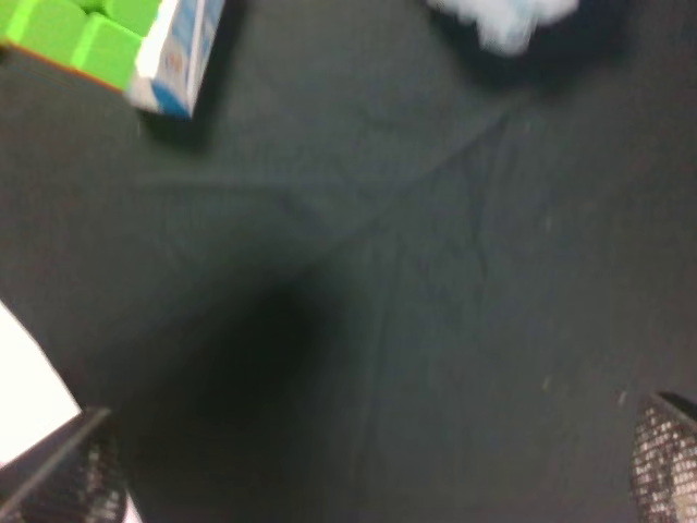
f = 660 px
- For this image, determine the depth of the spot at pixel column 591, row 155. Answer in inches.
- 15.8 inches
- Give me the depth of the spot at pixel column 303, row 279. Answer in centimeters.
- 40.2 centimeters
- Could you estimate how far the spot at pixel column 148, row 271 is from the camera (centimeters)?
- 40.9 centimeters
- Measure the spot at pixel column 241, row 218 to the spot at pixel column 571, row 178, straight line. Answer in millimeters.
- 202 millimeters
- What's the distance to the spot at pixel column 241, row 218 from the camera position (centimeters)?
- 41.1 centimeters
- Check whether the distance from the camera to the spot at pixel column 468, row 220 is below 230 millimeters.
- No
